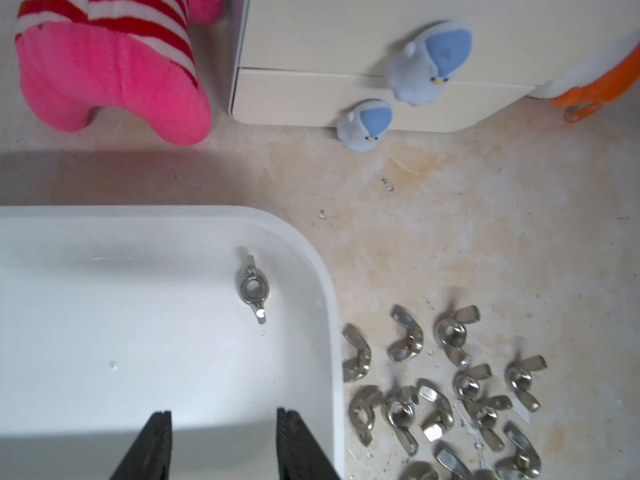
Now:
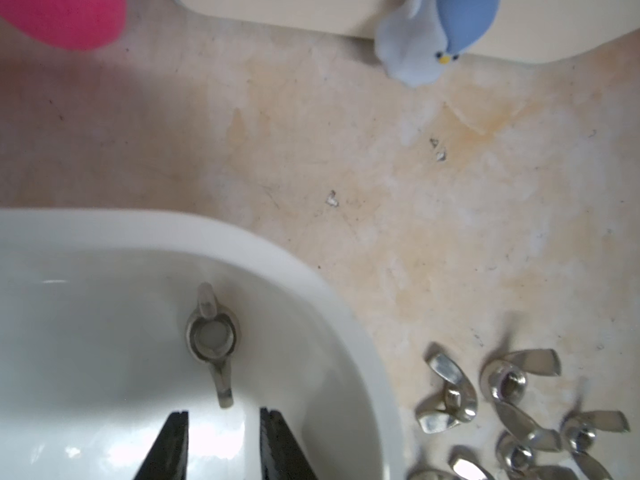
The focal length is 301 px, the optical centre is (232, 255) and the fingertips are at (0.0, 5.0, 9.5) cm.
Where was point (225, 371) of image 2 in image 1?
[261, 307]
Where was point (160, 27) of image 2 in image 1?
[224, 131]
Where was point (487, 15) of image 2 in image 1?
[386, 119]
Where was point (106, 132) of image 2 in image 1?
[197, 183]
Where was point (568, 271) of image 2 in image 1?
[493, 260]
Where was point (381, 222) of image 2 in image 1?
[353, 228]
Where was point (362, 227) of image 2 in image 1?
[341, 230]
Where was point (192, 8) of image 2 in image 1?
[240, 121]
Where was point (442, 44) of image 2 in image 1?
[366, 133]
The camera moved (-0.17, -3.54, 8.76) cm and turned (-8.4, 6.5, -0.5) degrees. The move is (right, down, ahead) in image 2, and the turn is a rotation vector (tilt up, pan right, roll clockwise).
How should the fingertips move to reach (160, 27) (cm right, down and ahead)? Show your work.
Match in image 1: (224, 131)
Lens distortion: small
Corrected for the turn = (224, 131) rotated by (8.4, -6.5, 0.5) degrees = (189, 74)
Shift in y = 74 - 27 = 47 px
Pixels from centre = 74 - 255 = -181 px
Depth = (focal length * move down - pixels from centre * move ahead) / shift = (301 * (-3.54) - (-181) * 8.76) / 47 = (-1065.54 - (-1585.56)) / 47 = 520.02 / 47 = 11.1 cm
Right of the camera ~ -2.6 cm
Down from the camera ~ -7.9 cm
From the fingertips = (right, down, depth) - fingertips = (-2.6, -7.9, 11.1) - (0.0, 5.0, 9.5) = (-2.6, -12.9, 1.6) cm
Between the fingers? no
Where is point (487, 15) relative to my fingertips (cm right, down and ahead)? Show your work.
Match in image 1: (386, 119)
Lens distortion: small
Corrected for the turn = (386, 119) rotated by (8.4, -6.5, 0.5) degrees = (357, 72)
Shift in x = 357 - 487 = -130 px
Pixels from centre = 357 - 232 = 125 px
Depth = (focal length * move right - pixels from centre * move ahead) / shift = (301 * (-0.17) - 125 * 8.76) / (-130) = (-51.17 - 1095) / (-130) = -1146.17 / (-130) = 8.8 cm
Right of the camera ~ 7.6 cm
Down from the camera ~ -6.6 cm
From the fingertips = (right, down, depth) - fingertips = (7.6, -6.6, 8.8) - (0.0, 5.0, 9.5) = (7.6, -11.6, -0.7) cm
Between the fingers? no
